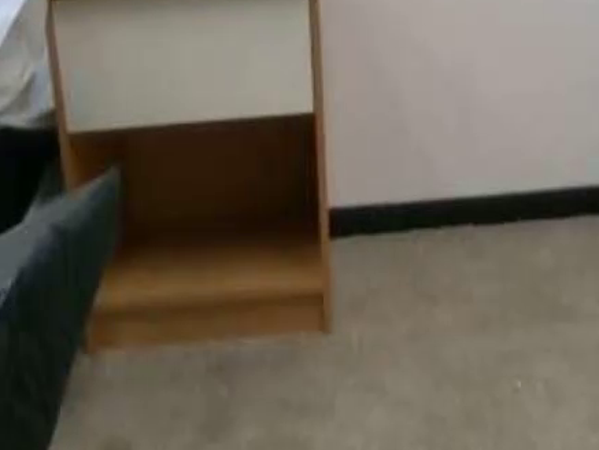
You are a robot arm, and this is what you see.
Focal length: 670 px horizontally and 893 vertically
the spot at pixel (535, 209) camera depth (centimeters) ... 136
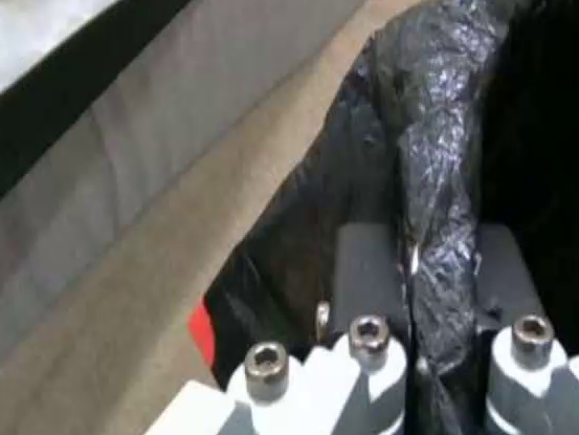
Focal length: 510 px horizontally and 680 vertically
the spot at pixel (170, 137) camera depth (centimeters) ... 64
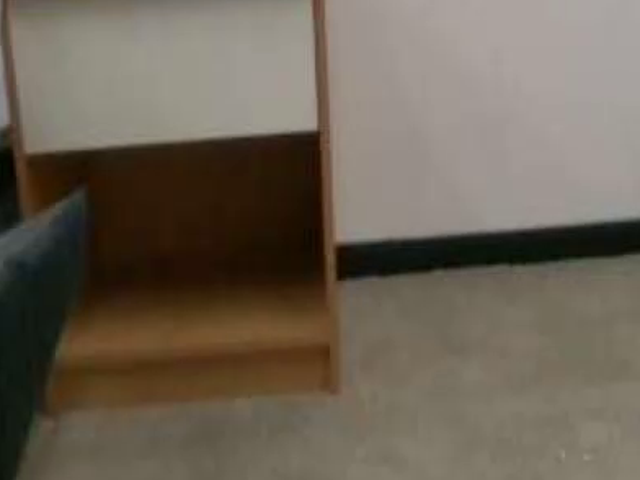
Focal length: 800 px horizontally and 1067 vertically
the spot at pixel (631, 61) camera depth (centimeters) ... 131
